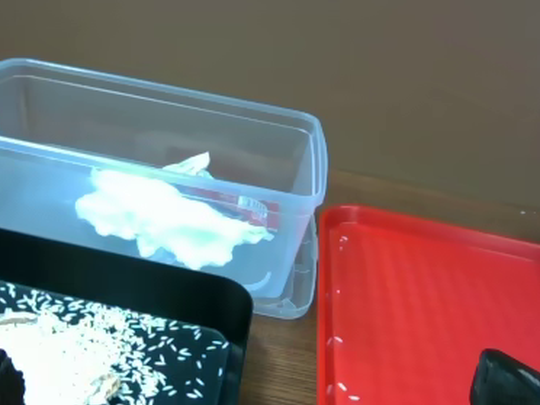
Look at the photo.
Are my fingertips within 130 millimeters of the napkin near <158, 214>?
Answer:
No.
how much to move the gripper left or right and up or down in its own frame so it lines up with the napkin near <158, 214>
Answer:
62 millimeters to the left, 78 millimeters down.
